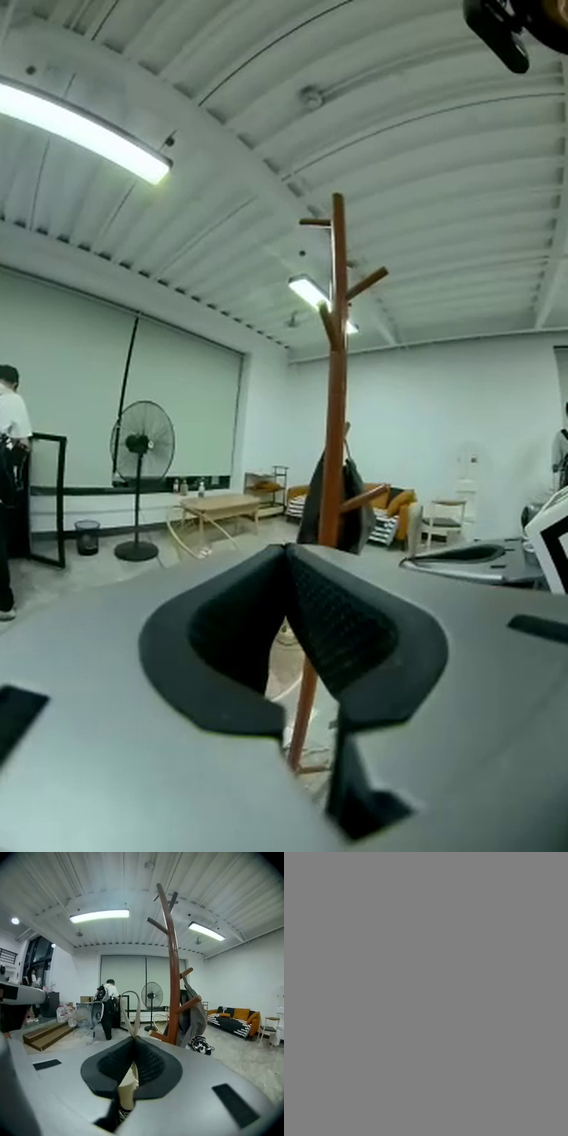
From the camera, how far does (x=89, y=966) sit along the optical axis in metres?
3.240

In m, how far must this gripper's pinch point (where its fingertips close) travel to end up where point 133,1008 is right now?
3.729

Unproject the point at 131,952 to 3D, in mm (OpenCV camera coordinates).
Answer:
(-449, -1838, 3454)

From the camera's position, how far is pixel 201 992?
3.943 meters

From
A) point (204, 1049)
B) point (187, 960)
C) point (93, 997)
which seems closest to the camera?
point (204, 1049)

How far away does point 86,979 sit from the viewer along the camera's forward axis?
10.611 ft

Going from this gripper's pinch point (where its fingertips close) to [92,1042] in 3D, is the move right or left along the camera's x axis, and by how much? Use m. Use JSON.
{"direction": "left", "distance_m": 1.272}

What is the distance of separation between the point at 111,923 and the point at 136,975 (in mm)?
2252

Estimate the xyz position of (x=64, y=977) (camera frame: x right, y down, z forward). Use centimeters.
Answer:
(-357.2, -82.0, 297.0)

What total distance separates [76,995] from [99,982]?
4.053 feet

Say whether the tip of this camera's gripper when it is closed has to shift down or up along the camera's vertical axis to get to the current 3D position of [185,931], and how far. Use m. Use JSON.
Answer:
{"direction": "up", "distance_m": 2.232}

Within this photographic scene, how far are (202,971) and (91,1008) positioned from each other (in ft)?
17.782

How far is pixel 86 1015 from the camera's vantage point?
252.4cm

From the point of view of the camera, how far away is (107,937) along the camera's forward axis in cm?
275.0

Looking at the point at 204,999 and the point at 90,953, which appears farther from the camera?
the point at 204,999

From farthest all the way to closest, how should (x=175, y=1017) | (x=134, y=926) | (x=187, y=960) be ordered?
(x=187, y=960)
(x=134, y=926)
(x=175, y=1017)

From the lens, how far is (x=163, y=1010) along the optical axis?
13.086 feet

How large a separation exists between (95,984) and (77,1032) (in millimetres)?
2052

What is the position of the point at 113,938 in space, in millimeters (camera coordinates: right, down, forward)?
(-1067, -2199, 2883)

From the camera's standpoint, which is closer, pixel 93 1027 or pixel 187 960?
pixel 93 1027

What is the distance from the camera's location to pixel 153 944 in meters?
3.397

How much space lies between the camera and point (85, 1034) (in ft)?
7.121

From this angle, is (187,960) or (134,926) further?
(187,960)

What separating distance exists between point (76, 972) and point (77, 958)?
0.670 metres

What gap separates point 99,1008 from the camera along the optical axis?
5.833 feet

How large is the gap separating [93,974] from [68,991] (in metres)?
1.492

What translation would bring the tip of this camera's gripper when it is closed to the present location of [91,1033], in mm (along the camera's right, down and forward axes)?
(-1614, 1224, 2194)
